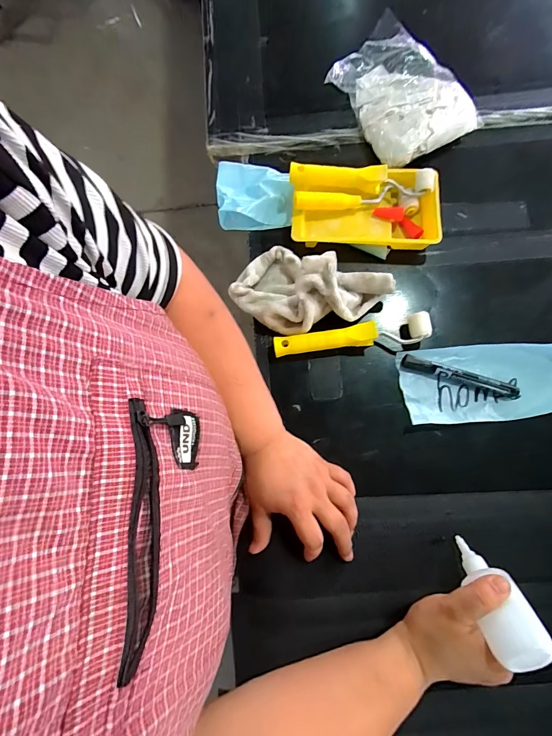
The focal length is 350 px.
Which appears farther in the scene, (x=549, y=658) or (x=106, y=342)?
(x=549, y=658)

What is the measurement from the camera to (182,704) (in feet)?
0.661

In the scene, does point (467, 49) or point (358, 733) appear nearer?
point (358, 733)

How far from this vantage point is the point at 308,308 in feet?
1.422

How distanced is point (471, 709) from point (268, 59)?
1.083 m

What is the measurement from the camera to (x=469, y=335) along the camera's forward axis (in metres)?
0.479

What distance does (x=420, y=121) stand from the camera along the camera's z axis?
19.14 inches

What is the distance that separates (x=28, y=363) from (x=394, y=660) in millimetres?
378

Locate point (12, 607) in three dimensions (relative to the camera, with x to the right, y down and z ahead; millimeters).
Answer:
(-101, 92, 134)

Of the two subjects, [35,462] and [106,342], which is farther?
[106,342]

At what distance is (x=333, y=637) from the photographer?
375 millimetres

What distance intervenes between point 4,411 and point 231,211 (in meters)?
0.437

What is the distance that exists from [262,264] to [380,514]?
0.356m

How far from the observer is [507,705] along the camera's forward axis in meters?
0.354

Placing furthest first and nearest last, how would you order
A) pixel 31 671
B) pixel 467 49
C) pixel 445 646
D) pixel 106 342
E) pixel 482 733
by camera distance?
pixel 467 49 → pixel 482 733 → pixel 445 646 → pixel 106 342 → pixel 31 671

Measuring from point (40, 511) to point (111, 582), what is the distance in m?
0.051

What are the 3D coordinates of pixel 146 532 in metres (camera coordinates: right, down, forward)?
(-0.070, 0.089, 0.188)

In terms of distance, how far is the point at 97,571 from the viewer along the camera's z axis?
0.163 metres

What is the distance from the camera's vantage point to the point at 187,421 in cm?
22.8

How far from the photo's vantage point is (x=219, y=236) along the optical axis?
1667 mm

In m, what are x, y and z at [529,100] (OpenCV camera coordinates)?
(0.397, -0.418, 0.543)

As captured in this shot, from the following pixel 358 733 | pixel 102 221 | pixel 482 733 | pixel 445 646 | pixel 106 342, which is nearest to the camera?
pixel 106 342

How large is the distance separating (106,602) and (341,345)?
362 millimetres
